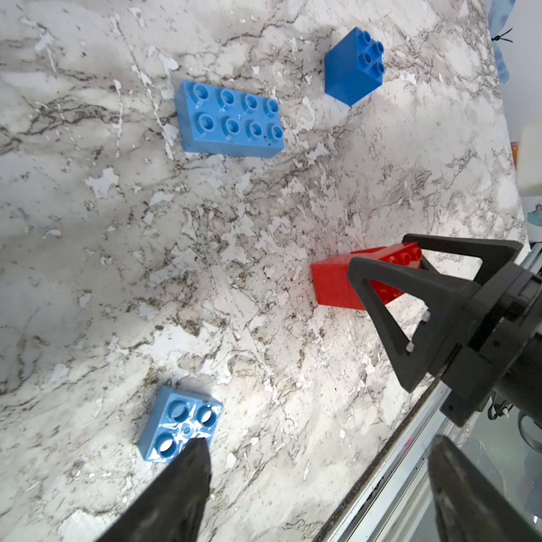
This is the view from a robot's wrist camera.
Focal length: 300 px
left shift needed to align gripper with the small light blue square brick @ [185, 413]? Answer: Yes
I need the approach-axis distance from the fingertips to the small light blue square brick @ [185, 413]. Answer: About 5.4 centimetres, forward only.
